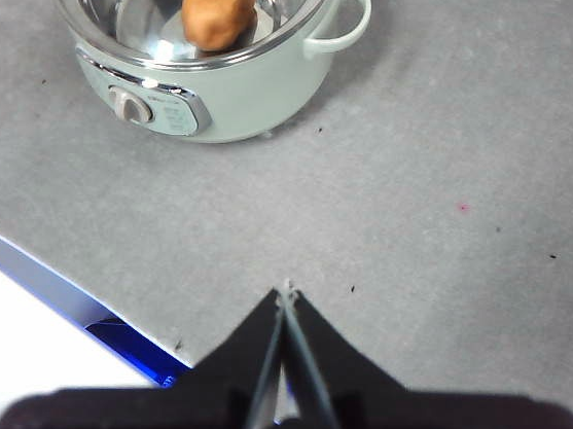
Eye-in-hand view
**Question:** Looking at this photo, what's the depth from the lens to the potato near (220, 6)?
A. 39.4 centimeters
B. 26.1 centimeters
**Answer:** A

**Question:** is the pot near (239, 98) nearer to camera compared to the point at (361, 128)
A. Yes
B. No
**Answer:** A

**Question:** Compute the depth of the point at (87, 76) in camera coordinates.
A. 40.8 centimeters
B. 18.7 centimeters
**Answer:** A

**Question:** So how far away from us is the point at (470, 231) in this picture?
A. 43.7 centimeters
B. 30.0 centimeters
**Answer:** A

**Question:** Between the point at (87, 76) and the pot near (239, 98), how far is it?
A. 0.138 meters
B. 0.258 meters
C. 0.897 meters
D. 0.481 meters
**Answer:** A

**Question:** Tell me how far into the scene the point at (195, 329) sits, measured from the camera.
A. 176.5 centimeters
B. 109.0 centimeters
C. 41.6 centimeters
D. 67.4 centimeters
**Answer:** C

